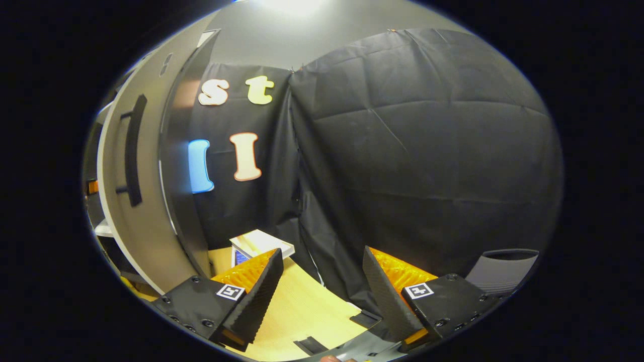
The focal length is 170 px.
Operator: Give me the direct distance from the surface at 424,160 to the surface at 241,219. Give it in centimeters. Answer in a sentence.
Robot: In the real scene, the surface at 424,160 and the surface at 241,219 are separated by 92.7cm, point to point.
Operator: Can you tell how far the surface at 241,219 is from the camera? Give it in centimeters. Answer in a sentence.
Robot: The range from the camera to the surface at 241,219 is 80.7cm.
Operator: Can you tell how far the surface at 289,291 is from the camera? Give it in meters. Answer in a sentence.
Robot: From the viewpoint of this photo, the surface at 289,291 is 0.449m away.
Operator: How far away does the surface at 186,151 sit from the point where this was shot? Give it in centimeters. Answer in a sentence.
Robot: The distance from the camera to the surface at 186,151 is 42.6cm.
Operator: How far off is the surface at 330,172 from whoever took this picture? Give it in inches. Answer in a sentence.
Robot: From the viewpoint of this photo, the surface at 330,172 is 30.0in away.
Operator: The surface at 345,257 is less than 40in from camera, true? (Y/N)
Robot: Y
